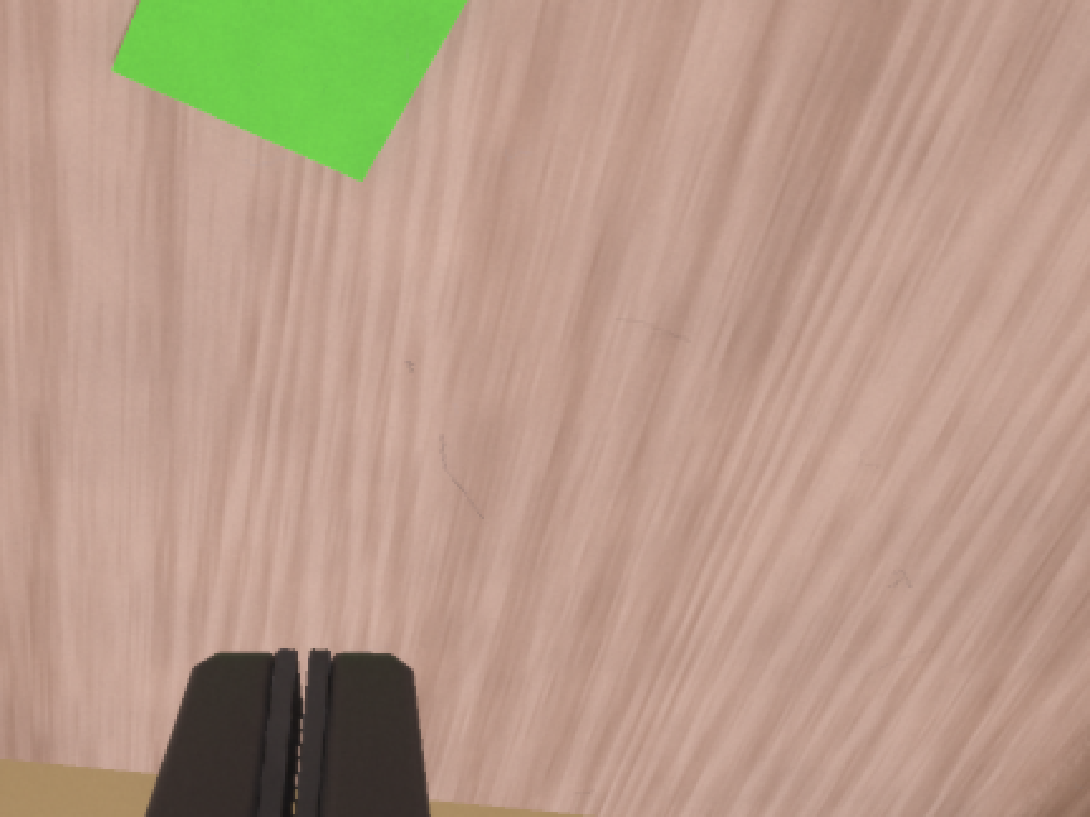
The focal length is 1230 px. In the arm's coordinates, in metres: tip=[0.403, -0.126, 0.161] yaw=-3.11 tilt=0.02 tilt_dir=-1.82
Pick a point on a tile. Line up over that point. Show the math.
Tile: pixel (296, 1)
Where the gripper would land: (356, 71)
Gap right in the image ≈ -0.009 m
Gap up in the image ≈ 0.012 m
Image right, in the arm's axes = (cos(yaw), sin(yaw)) = (cos(-3.11), sin(-3.11)) = (-1.000, -0.032)
Image up, in the arm's axes = (-sin(yaw), cos(yaw)) = (0.032, -1.000)
Move = gap right · image right + gap up · image up = -0.009 · (-1.000, -0.032) + 0.012 · (0.032, -1.000) = (0.009, -0.012) m
Target = tip + move = (0.403, -0.126) + (0.009, -0.012) = (0.412, -0.138) m
Distance to move = √(0.009² + (-0.012)²) = 0.015 m
Lined up already (within 0.02 m)? 0.015 < 0.02, so yes
